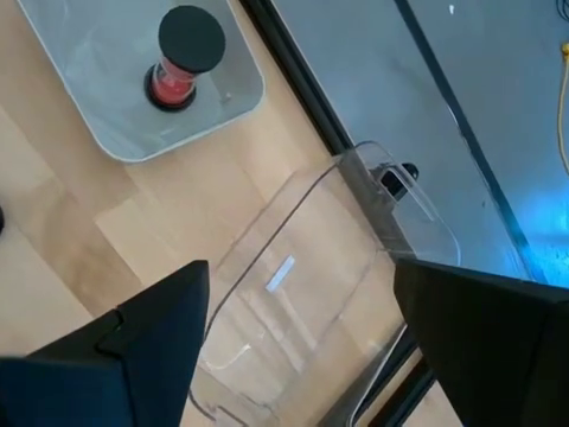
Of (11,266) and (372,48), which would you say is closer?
(11,266)

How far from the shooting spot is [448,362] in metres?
0.084

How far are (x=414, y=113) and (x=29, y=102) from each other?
1619mm

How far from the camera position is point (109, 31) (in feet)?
1.089

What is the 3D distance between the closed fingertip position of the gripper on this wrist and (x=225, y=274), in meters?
0.279

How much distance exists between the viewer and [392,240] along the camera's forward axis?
461mm

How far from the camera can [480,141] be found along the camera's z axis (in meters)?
1.895

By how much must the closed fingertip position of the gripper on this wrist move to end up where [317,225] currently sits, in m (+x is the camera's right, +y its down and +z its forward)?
(0.028, -0.005, 0.319)

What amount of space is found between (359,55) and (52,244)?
148.9 cm

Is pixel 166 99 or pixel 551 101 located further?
pixel 551 101

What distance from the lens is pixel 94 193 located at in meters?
0.324

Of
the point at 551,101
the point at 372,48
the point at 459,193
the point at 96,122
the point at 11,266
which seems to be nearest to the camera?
the point at 11,266

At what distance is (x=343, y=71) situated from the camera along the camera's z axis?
1.510 meters

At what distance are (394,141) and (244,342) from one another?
1405 millimetres

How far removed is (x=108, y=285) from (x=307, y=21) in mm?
1374

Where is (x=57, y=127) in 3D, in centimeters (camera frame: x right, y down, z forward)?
(-18.8, -7.1, 31.2)

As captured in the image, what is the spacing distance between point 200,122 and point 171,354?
1.042 ft

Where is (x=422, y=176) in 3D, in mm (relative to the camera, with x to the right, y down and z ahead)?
(602, -163, 1705)

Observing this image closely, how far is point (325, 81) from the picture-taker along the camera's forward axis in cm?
146.8

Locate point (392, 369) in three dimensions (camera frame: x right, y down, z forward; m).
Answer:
(0.126, 0.181, 0.452)

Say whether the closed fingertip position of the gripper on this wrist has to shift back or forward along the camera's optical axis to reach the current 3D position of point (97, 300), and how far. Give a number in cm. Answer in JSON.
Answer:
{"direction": "forward", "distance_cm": 21.4}

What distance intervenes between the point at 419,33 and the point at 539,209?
117.7 cm

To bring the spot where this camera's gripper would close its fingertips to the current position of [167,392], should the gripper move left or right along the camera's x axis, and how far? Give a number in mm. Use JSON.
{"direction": "left", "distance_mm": 30}

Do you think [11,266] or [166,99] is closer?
[11,266]

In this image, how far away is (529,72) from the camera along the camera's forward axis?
6.856 ft

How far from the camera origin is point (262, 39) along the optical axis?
0.401m

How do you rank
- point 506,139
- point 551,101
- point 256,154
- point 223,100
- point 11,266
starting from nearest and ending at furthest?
1. point 11,266
2. point 223,100
3. point 256,154
4. point 506,139
5. point 551,101
